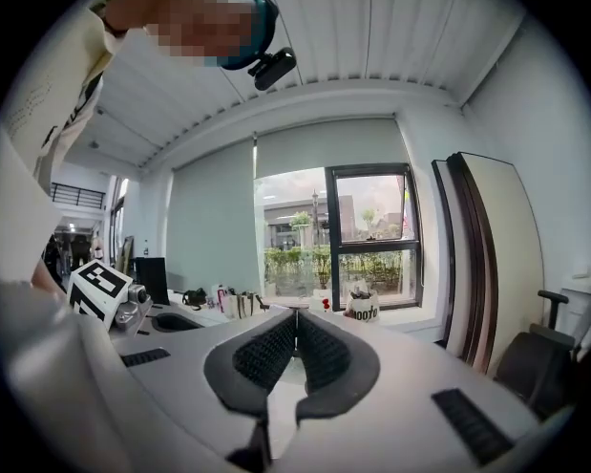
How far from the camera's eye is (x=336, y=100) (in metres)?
1.38

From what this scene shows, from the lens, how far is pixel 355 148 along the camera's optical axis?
145.9 centimetres

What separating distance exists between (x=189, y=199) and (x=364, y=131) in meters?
2.87

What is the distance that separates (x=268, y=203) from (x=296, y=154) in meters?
0.70

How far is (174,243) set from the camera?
2.15 m

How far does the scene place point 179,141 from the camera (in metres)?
1.88

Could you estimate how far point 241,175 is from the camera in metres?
1.90

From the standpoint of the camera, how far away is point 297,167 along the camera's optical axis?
1.62 m

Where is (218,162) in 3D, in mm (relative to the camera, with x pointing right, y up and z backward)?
(-1282, 1213, -2065)

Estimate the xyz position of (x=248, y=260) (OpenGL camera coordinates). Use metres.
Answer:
(-0.580, -0.298, -1.734)

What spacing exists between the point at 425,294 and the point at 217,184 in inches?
119.09

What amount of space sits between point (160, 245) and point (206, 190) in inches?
56.92

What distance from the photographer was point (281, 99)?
1.45m

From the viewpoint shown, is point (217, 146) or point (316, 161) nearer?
point (316, 161)

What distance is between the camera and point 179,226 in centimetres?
216.3

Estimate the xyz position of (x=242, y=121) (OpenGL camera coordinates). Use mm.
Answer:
(-778, 1660, -1688)

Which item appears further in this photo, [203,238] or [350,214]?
[203,238]

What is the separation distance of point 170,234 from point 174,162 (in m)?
1.42

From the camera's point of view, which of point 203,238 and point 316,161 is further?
point 203,238

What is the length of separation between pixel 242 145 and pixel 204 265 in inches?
75.85

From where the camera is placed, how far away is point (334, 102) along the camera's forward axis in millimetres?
1399
